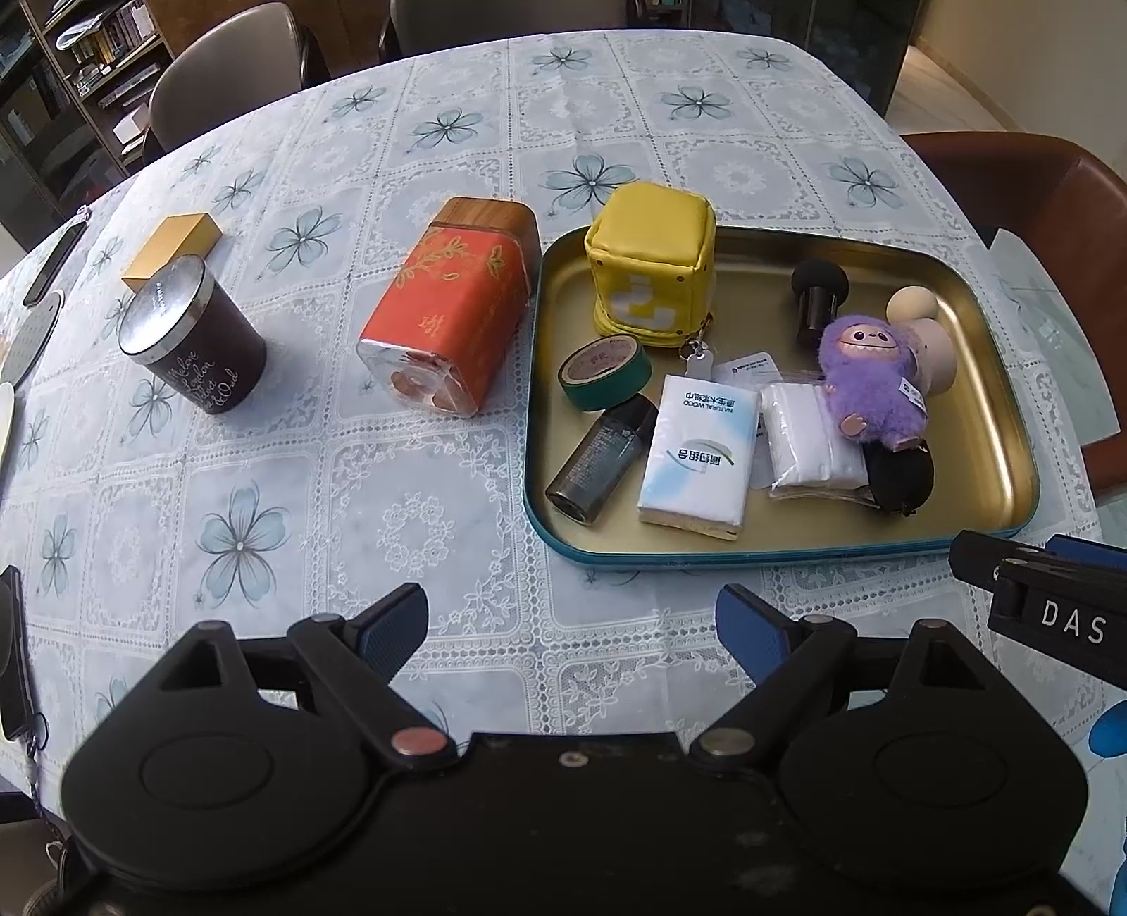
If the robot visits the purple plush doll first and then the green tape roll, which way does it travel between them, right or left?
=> left
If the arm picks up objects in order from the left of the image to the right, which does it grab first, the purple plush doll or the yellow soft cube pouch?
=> the yellow soft cube pouch
